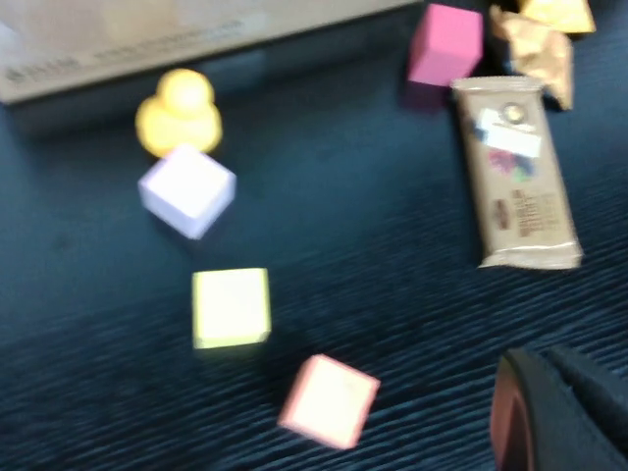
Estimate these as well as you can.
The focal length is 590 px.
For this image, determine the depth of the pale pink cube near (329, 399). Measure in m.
0.306 m
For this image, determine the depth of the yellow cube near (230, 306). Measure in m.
0.320 m
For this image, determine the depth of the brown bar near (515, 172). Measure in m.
0.393 m
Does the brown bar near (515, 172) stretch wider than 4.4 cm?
Yes
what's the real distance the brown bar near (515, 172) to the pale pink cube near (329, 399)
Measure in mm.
199 mm
